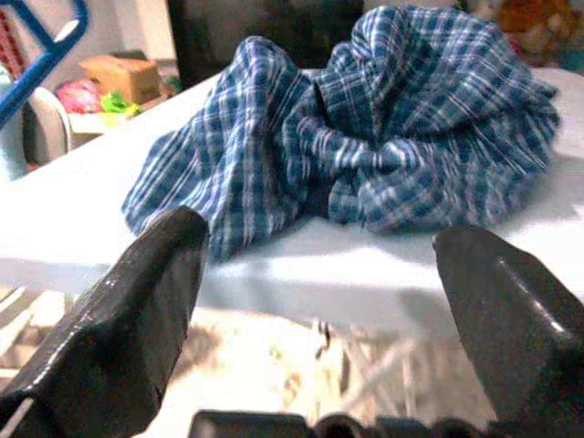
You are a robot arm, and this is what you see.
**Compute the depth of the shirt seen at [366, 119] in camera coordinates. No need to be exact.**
about 24 centimeters

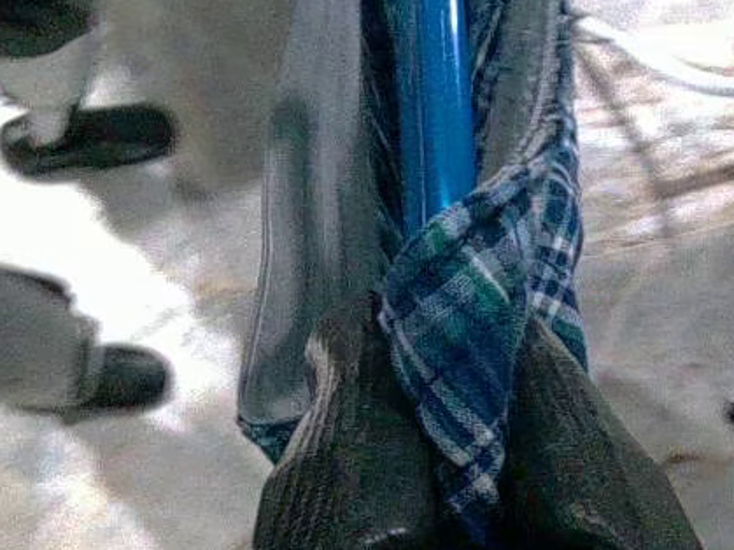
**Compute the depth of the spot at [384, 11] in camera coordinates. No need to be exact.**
about 14 centimeters

